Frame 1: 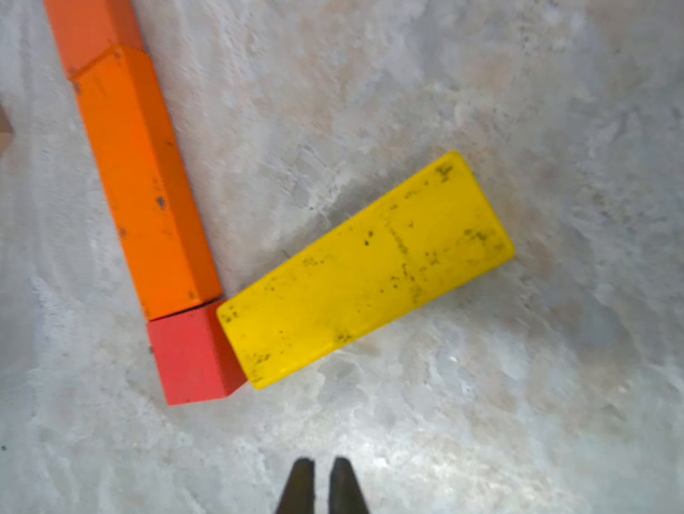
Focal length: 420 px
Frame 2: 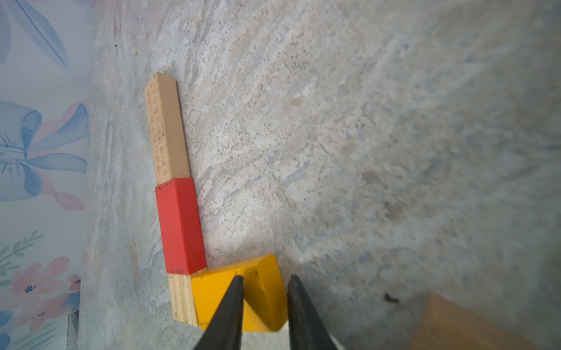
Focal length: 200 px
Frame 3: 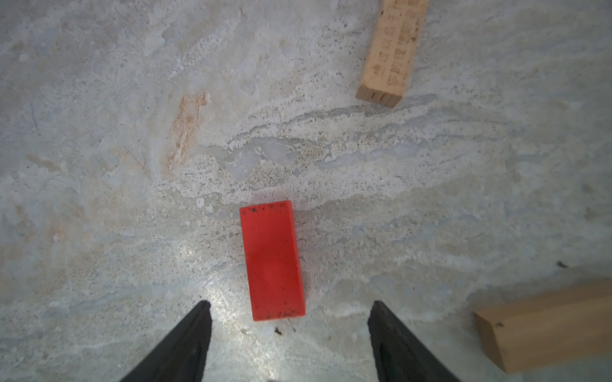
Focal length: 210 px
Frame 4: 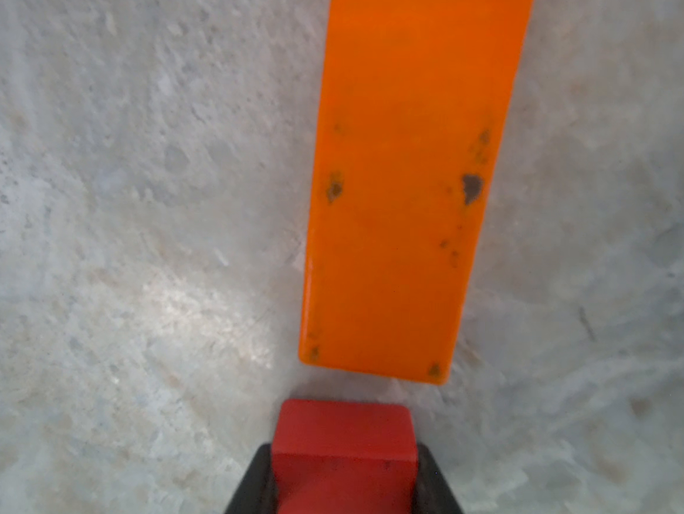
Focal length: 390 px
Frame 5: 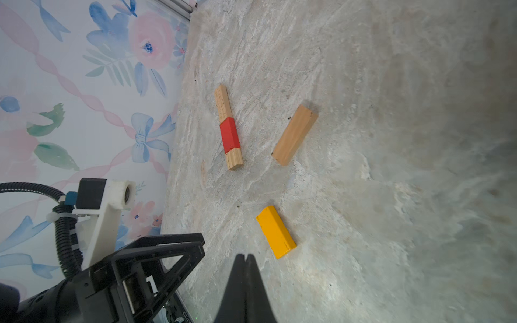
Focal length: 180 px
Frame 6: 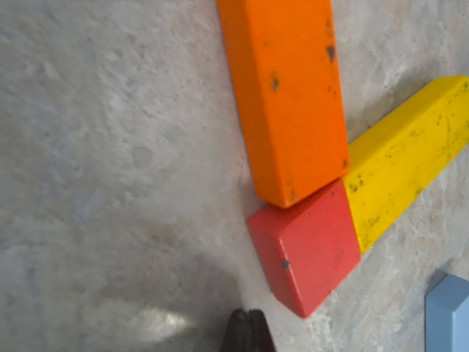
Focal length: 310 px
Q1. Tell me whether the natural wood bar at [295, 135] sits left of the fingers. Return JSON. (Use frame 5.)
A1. {"answer": false}

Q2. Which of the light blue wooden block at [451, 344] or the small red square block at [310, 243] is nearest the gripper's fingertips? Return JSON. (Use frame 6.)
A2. {"answer": "small red square block"}

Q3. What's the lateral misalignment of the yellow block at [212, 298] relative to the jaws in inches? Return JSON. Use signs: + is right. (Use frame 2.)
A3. {"right_in": -1.3}

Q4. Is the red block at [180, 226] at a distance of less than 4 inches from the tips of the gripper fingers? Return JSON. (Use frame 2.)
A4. {"answer": true}

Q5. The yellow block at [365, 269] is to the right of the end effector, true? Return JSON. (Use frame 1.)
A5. {"answer": true}

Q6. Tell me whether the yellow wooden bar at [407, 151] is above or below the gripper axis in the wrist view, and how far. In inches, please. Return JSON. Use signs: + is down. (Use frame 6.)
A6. {"down_in": -1.3}

